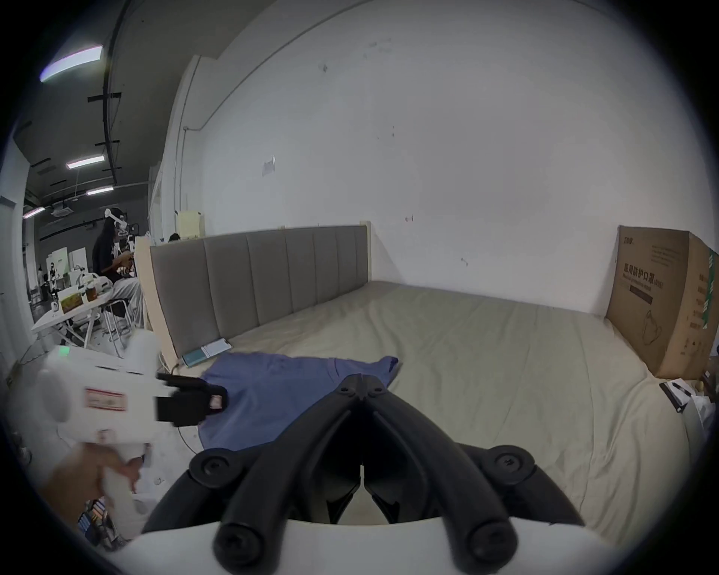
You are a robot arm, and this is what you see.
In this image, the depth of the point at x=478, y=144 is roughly 83.4 centimetres.
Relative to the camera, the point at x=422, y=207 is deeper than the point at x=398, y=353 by 55.0 centimetres.
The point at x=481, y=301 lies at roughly 91.6 centimetres from the camera.
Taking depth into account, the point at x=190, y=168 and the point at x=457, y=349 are 523.7 centimetres apart.
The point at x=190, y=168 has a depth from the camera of 303.0 centimetres.
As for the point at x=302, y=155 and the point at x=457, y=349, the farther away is the point at x=302, y=155.
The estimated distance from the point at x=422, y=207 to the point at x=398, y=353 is 87.4 centimetres.
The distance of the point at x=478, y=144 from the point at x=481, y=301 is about 82.2 centimetres.
